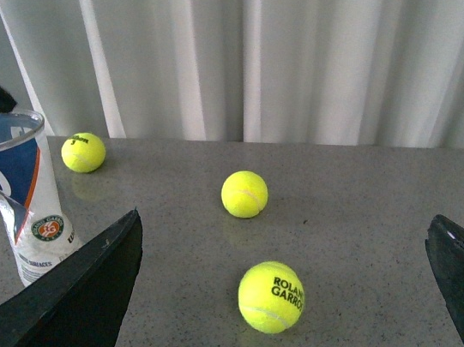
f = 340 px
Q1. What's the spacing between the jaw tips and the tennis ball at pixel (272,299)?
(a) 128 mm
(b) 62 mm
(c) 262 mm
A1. (c) 262 mm

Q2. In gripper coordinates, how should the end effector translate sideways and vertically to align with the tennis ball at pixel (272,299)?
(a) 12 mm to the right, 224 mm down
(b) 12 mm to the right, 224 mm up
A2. (a) 12 mm to the right, 224 mm down

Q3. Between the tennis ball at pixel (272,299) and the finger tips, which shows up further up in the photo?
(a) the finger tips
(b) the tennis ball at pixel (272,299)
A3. (a) the finger tips

